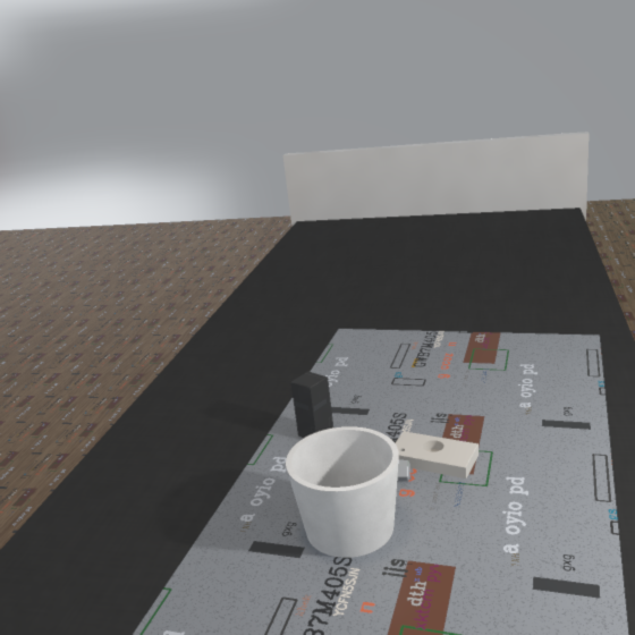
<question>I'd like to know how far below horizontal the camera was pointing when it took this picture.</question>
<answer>22 degrees</answer>
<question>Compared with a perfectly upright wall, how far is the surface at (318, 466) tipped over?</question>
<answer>7 degrees</answer>
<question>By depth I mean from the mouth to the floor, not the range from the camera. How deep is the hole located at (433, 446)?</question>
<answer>10 mm</answer>
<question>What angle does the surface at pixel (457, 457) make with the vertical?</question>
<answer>90 degrees</answer>
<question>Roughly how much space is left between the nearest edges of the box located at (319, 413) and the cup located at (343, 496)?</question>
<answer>87 mm</answer>
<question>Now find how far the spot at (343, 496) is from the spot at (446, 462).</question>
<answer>144 mm</answer>
